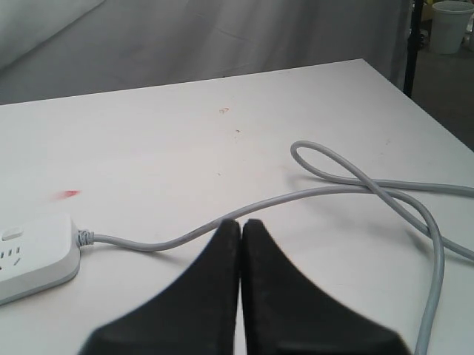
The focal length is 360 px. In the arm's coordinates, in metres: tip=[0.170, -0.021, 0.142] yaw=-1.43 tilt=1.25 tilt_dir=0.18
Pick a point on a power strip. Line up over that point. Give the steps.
Power strip: at (40, 255)
Spot straight below the gripper: below the picture
Offset right in the picture ≈ -0.182 m
Offset up in the picture ≈ 0.123 m
Picture right, in the arm's axes = (cos(yaw), sin(yaw)) = (cos(-1.43), sin(-1.43)) = (0.140, -0.990)
Picture up, in the arm's axes = (-sin(yaw), cos(yaw)) = (0.990, 0.140)
Move = offset right × picture right + offset up × picture up = -0.182 × (0.140, -0.990) + 0.123 × (0.990, 0.140) = (0.096, 0.197) m
New position = tip + move = (0.170, -0.021) + (0.096, 0.197) = (0.266, 0.176) m
Length of the move = √(0.096² + 0.197²) = 0.219 m
Lined up to begin with (within 0.02 m)? 0.219 ≥ 0.02, so no
